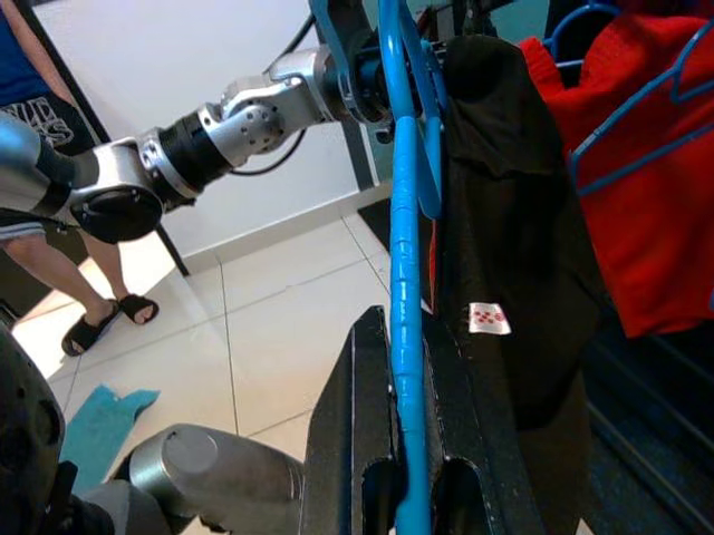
Input: Range to the spot at x=21, y=103 (centimetres)? Roughly is fine.
Output: 119 centimeters.
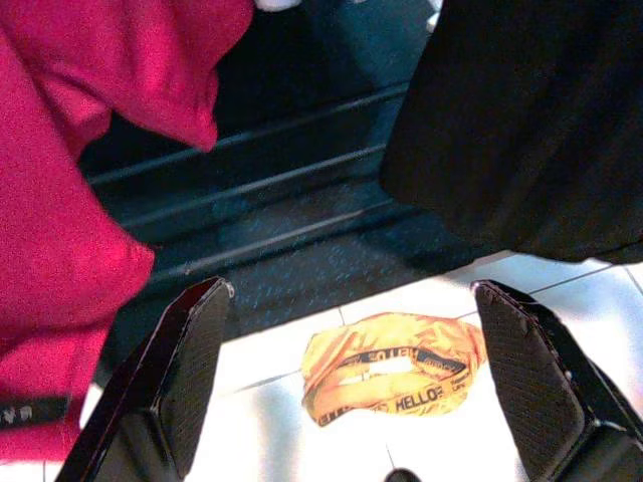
Input: Range to the spot at x=468, y=317 (centimetres)? Roughly is fine.
Output: 77 centimeters.
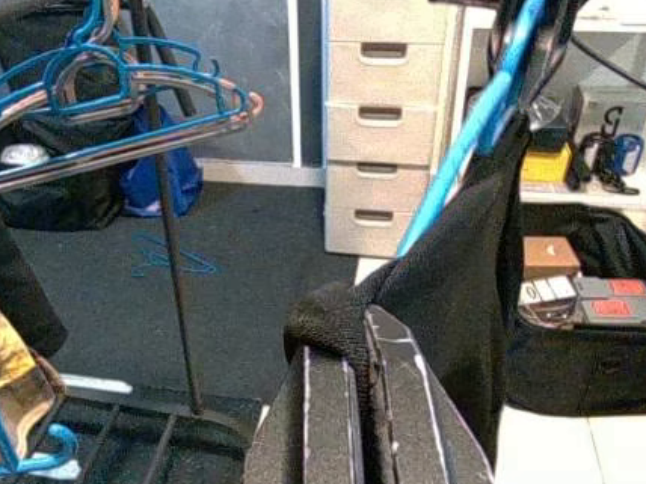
Input: Range to the spot at x=59, y=92 (centimetres)? Roughly is fine.
Output: 58 centimeters.
